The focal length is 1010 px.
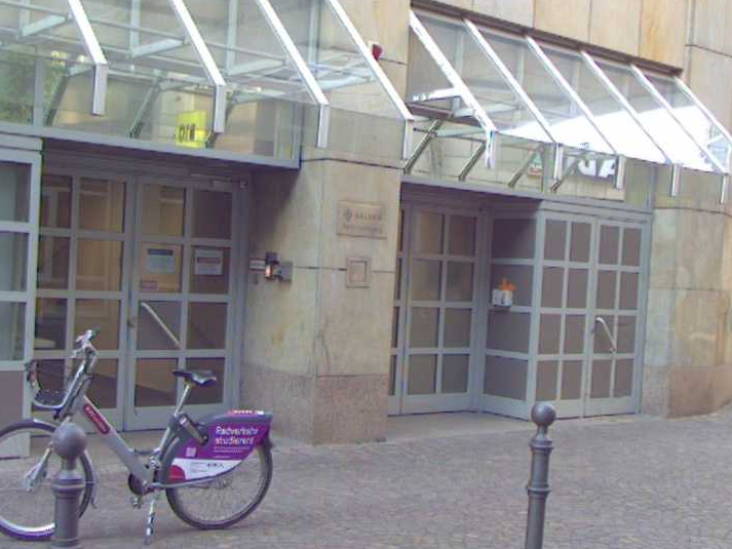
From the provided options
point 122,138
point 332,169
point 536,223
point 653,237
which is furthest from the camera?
point 653,237

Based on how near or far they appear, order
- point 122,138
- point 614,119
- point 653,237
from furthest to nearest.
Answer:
point 653,237, point 614,119, point 122,138

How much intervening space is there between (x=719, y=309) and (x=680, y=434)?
3528 millimetres

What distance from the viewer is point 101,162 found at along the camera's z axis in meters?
8.42

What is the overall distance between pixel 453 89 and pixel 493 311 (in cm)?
341

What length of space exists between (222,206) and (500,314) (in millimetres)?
3616

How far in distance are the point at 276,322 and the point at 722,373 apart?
7589 mm

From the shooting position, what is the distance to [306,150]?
8.82 m

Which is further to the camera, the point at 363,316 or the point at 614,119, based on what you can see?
the point at 614,119

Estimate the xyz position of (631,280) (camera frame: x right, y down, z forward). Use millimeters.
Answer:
(3099, 80, 12247)

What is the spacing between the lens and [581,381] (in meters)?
11.7

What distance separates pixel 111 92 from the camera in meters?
6.25

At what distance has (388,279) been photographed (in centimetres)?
1074

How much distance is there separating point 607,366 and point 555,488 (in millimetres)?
4600

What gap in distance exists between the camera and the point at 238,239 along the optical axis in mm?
9402

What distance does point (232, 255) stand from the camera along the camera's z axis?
9.38 metres

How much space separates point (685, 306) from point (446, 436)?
444 cm

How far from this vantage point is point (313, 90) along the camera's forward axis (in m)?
7.21

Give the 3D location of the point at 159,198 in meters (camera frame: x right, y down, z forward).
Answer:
(-2.25, -0.79, 10.91)

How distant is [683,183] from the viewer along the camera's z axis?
1217 centimetres

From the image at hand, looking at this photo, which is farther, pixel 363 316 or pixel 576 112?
pixel 576 112

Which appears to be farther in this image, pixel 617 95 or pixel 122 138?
pixel 617 95

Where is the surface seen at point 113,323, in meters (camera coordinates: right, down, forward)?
(-2.19, 0.41, 8.56)
